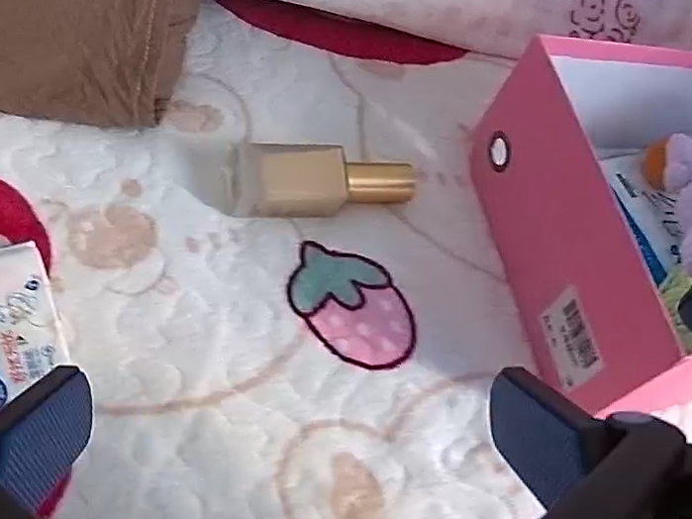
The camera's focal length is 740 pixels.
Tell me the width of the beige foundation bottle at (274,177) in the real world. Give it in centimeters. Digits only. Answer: 3.9
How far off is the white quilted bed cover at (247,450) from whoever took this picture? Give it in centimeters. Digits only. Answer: 34.1
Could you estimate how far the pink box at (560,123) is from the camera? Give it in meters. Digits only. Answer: 0.378
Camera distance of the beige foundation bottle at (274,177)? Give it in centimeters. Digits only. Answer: 40.7
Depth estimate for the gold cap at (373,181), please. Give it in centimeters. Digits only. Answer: 42.7
